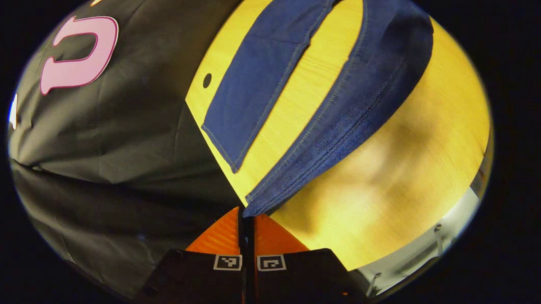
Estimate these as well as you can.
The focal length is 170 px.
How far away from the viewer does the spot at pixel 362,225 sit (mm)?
159 millimeters
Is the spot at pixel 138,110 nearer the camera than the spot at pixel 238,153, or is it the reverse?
The spot at pixel 238,153
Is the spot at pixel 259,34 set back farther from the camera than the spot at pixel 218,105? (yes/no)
No
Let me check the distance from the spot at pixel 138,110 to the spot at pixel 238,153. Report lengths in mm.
485 millimeters
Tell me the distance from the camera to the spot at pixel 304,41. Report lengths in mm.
196 millimeters
